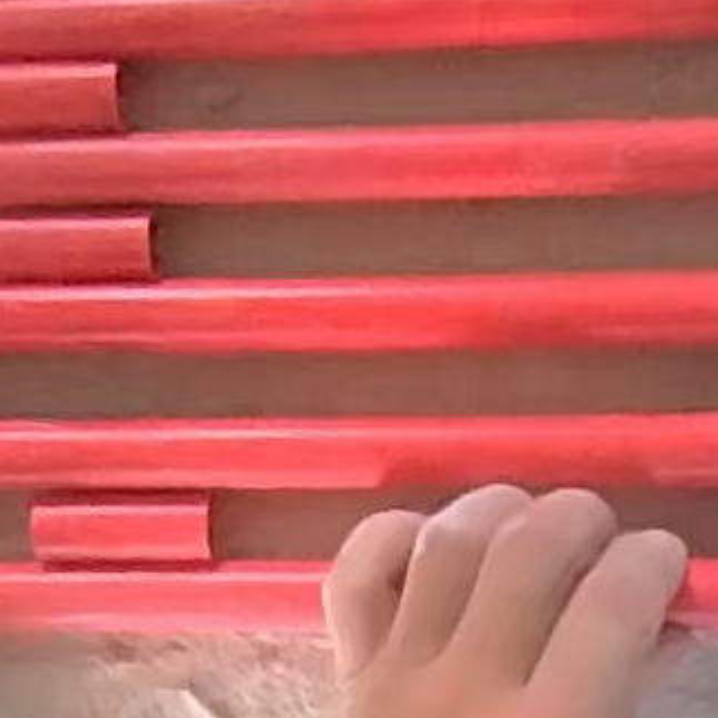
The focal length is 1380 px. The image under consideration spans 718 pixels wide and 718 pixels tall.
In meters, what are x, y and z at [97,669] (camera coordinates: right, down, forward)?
(-0.080, 0.096, 0.419)

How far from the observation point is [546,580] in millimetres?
354

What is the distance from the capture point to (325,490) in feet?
1.300

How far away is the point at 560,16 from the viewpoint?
0.389m

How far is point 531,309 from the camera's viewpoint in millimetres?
395

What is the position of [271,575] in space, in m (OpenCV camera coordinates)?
(-0.026, 0.064, 0.403)

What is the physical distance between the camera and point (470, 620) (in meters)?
0.352

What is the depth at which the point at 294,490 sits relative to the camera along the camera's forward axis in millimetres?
397

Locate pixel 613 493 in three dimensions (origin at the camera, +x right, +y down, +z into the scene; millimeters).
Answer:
(72, 38, 394)

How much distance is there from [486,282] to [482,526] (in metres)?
0.075

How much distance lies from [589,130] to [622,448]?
90 mm

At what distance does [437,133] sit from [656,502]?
0.122 m

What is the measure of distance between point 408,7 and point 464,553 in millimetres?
153

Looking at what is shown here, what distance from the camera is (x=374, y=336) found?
39.9 cm

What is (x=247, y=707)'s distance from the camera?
416 millimetres

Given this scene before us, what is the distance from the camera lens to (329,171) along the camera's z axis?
39.5 cm

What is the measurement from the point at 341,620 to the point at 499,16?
6.86 inches

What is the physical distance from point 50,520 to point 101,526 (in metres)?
0.015
